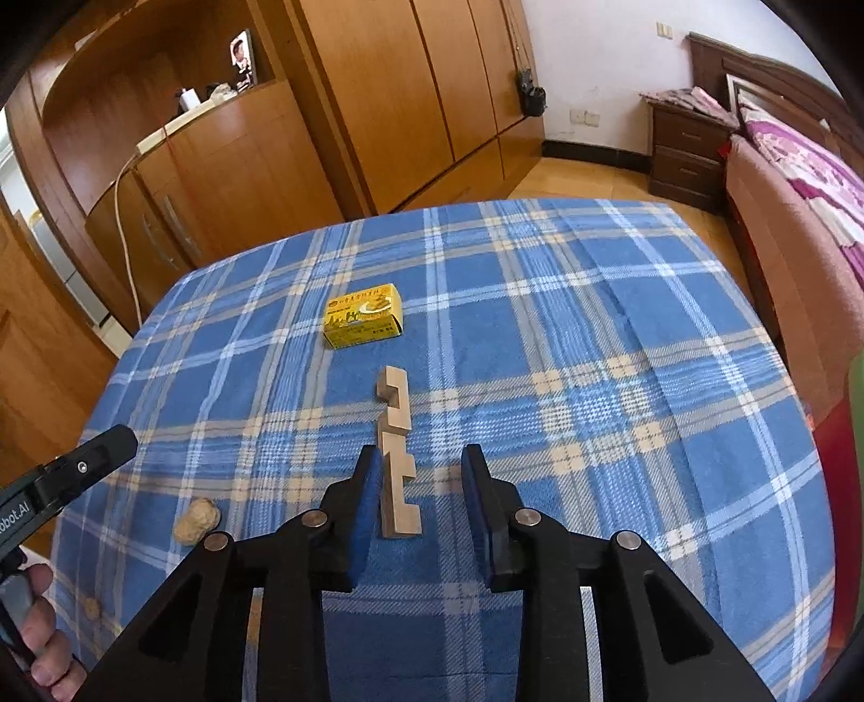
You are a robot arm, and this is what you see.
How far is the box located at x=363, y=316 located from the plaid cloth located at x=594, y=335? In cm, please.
11.9
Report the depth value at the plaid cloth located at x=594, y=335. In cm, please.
15.1
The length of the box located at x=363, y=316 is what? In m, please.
0.045
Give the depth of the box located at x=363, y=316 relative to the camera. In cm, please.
17.1
